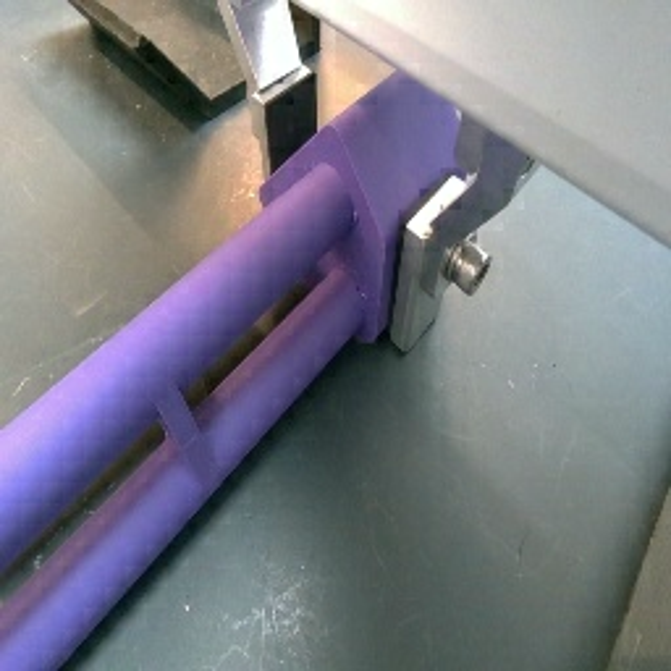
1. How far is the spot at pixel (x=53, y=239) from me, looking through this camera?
About 15.8 centimeters.
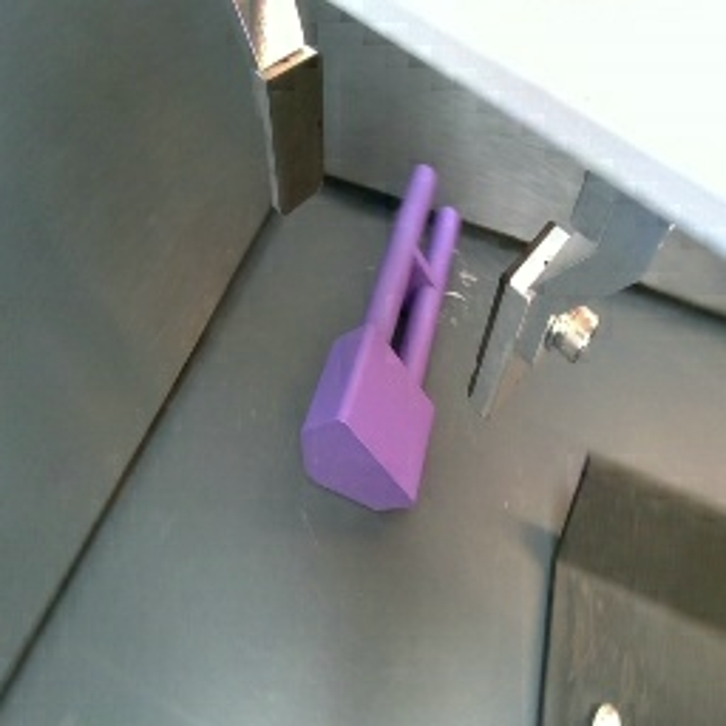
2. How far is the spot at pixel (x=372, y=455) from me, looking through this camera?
About 18.6 centimeters.
